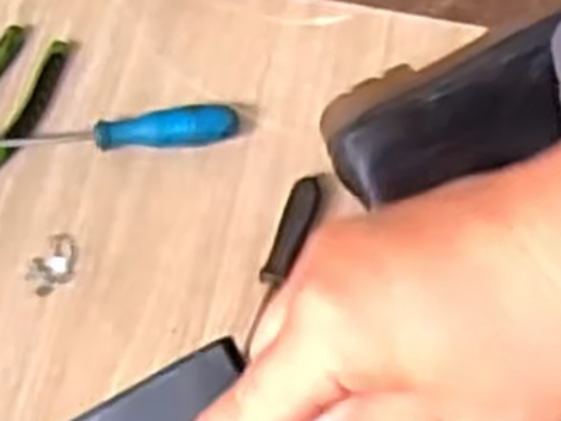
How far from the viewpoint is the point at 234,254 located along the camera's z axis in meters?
0.75

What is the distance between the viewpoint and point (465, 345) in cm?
28.2

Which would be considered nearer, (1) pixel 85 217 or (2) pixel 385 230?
(2) pixel 385 230

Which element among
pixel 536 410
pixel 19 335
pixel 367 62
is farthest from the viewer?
pixel 367 62

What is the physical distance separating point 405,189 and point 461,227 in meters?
0.42

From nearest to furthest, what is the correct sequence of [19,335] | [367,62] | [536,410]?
[536,410] < [19,335] < [367,62]

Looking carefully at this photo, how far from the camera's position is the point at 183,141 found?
30.51 inches

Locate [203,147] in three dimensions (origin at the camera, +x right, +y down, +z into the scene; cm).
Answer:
(-5.4, -4.5, 78.7)

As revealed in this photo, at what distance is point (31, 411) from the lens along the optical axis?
0.69m

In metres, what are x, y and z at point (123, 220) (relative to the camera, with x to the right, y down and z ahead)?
(-0.107, 0.007, 0.759)

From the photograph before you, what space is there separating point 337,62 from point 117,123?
0.17 meters

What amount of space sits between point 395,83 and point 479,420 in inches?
18.64

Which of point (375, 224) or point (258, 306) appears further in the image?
point (258, 306)

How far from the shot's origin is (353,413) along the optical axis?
12.39 inches

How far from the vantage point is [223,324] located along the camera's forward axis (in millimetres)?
726

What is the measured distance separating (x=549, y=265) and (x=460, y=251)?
0.071ft

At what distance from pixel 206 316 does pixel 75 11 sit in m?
0.27

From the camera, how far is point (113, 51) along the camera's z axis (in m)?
0.83

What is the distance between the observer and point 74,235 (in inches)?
29.66

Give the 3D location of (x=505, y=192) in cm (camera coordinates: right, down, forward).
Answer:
(5.9, -0.5, 30.1)

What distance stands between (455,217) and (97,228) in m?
0.49

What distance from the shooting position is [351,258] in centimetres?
29.8

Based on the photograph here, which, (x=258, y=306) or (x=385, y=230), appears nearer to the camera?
(x=385, y=230)
